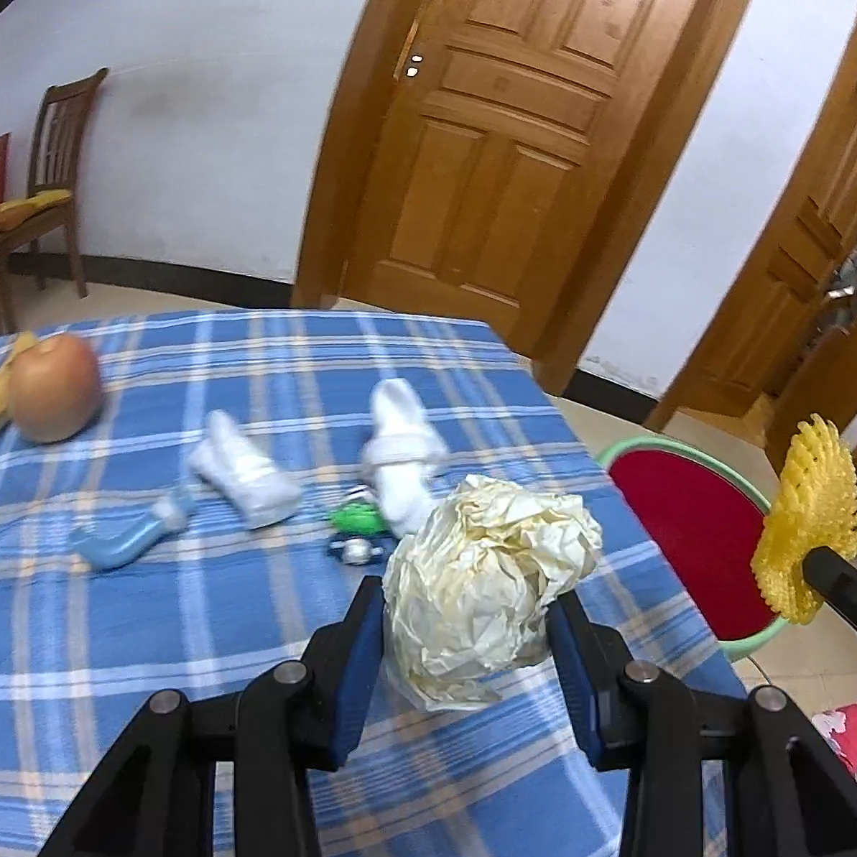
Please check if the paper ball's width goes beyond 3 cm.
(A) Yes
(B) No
A

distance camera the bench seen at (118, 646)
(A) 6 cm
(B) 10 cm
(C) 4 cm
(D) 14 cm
D

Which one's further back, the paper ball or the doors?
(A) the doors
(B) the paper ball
A

